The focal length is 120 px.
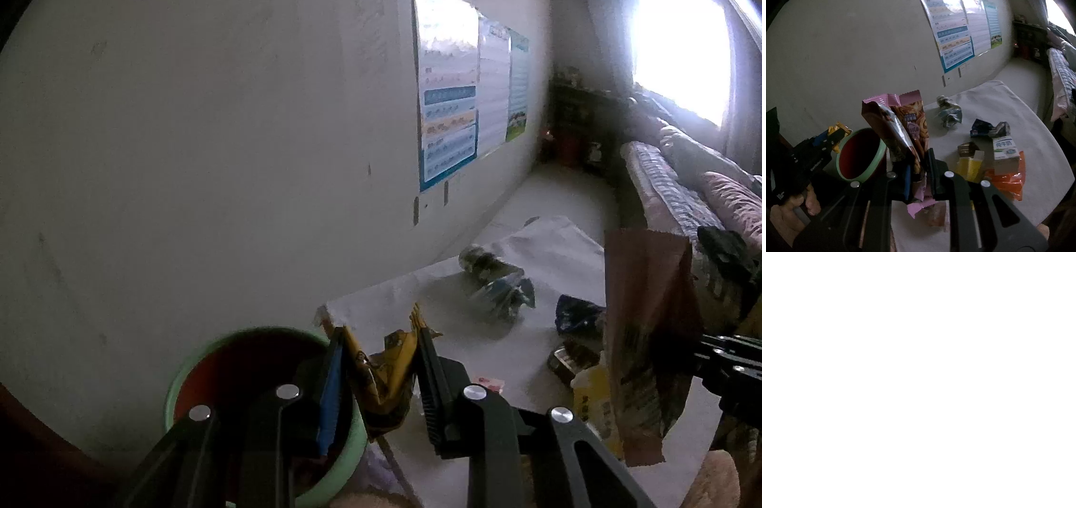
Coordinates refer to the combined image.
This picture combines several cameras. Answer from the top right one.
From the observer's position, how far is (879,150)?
34.7 centimetres

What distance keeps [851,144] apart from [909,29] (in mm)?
638

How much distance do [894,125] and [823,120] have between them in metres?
0.58

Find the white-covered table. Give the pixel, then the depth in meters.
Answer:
(998,96), 0.385 meters

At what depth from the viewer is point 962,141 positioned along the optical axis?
324 mm

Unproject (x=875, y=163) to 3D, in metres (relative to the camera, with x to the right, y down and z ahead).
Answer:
(-0.131, 0.124, 0.323)

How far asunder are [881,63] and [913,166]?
0.55 m

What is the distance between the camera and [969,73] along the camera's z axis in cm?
90.2

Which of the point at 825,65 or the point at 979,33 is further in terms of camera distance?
the point at 979,33

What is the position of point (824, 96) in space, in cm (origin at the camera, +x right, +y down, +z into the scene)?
(-43.9, -11.8, 41.0)

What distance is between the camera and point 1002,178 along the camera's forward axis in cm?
17.8

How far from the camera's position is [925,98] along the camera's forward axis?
76.1 cm

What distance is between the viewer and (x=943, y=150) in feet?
1.07

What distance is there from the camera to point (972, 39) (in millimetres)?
735

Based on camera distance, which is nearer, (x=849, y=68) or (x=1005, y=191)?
(x=1005, y=191)

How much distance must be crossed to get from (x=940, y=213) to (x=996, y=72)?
5.152ft

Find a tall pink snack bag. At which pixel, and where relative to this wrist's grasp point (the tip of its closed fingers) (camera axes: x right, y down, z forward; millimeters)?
[913,120], offset (-7, -38, -19)

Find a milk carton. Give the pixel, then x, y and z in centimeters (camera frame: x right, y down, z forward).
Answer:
[1005,151], at (16.6, 5.7, 18.4)

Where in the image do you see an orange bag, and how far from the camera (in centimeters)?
(1010, 184), 16.6 centimeters

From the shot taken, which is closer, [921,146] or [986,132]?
[921,146]

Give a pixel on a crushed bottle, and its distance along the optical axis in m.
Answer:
(949, 114), 0.353 m

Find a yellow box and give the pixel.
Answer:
[969, 167]

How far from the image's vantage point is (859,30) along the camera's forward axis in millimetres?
360
